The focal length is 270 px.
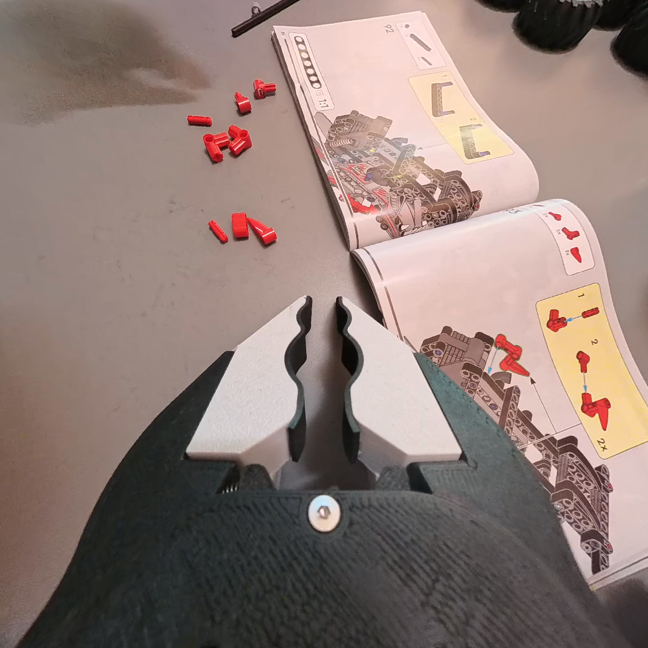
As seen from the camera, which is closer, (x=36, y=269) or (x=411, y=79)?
(x=36, y=269)

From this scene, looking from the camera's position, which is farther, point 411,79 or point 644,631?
point 411,79

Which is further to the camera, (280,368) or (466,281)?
(466,281)

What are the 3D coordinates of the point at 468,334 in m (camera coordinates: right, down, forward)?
(0.077, 0.006, 0.145)

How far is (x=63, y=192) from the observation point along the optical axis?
6.67 inches

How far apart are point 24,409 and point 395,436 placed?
18.0cm

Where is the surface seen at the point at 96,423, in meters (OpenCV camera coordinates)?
(-0.113, 0.049, 0.135)

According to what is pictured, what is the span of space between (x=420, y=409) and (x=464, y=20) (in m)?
0.327

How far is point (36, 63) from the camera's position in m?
0.197

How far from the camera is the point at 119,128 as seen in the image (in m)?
0.184

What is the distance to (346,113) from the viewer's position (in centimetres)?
19.0

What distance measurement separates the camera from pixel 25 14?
210mm

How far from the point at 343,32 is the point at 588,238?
0.233 metres

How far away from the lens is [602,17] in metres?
0.223

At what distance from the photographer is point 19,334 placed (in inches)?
5.70

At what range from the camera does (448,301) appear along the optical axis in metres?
0.145

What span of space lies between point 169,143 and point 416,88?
18.0 centimetres

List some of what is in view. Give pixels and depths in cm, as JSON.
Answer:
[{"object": "thin black axle", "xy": [260, 19], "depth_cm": 21.5}]
